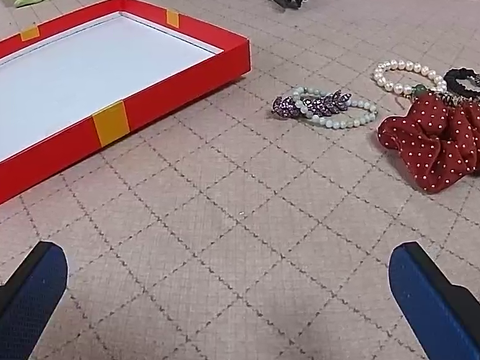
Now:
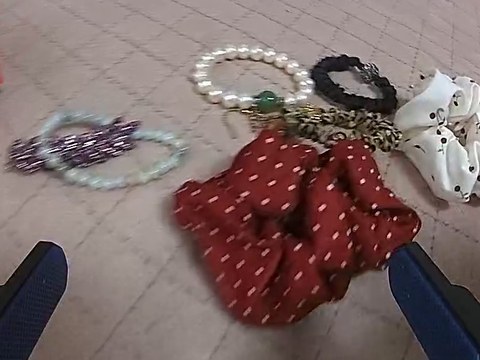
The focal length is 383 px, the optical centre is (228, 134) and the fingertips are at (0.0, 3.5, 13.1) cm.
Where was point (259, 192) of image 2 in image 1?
[425, 120]
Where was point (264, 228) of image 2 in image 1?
[430, 138]
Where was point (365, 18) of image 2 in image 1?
[476, 48]
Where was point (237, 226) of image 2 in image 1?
[417, 135]
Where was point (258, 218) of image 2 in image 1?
[426, 134]
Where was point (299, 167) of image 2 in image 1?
[445, 109]
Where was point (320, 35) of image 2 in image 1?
[446, 58]
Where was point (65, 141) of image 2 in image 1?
[308, 100]
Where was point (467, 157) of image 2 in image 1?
out of view
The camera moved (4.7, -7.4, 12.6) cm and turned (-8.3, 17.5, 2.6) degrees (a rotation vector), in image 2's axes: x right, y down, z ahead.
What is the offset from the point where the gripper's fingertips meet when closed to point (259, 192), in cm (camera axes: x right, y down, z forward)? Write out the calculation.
Match in image 1: (425, 120)
Lens distortion: large, but it has little effect on this depth
Corrected for the turn = (425, 120) rotated by (8.3, -17.5, -2.6) degrees = (293, 62)
Shift in y = 62 − 192 = -130 px
Pixels from centre = 62 − 134 = -72 px
Depth = (focal length × move down − pixels from centre × move ahead) ÷ shift = (383 × (-7.4) − (-72) × 12.6) ÷ (-130) = (-2834.2 − (-907.2)) ÷ (-130) = -1927 ÷ (-130) = 14.8 cm
Right of the camera = (x − centre x) × depth ÷ focal length = (259 − 228) × 14.8 ÷ 383 = 1.2 cm
Down from the camera = (y − centre y) × depth ÷ focal length = (192 − 134) × 14.8 ÷ 383 = 2.2 cm
From the fingertips = (right, down, depth) − fingertips = (1.2, 2.2, 14.8) − (0.0, 3.5, 13.1) = (1.2, -1.3, 1.7) cm
Between the fingers? no
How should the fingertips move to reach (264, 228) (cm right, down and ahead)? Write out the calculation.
Match in image 1: (430, 138)
Lens distortion: large, but it has little effect on this depth
Corrected for the turn = (430, 138) rotated by (8.3, -17.5, -2.6) degrees = (298, 78)
Shift in y = 78 − 228 = -150 px
Pixels from centre = 78 − 134 = -56 px
Depth = (focal length × move down − pixels from centre × move ahead) ÷ shift = (383 × (-7.4) − (-56) × 12.6) ÷ (-150) = (-2834.2 − (-705.6)) ÷ (-150) = -2128.6 ÷ (-150) = 14.2 cm
Right of the camera = (x − centre x) × depth ÷ focal length = (264 − 228) × 14.2 ÷ 383 = 1.3 cm
Down from the camera = (y − centre y) × depth ÷ focal length = (228 − 134) × 14.2 ÷ 383 = 3.5 cm
From the fingertips = (right, down, depth) − fingertips = (1.3, 3.5, 14.2) − (0.0, 3.5, 13.1) = (1.3, 0.0, 1.1) cm
Between the fingers? maybe
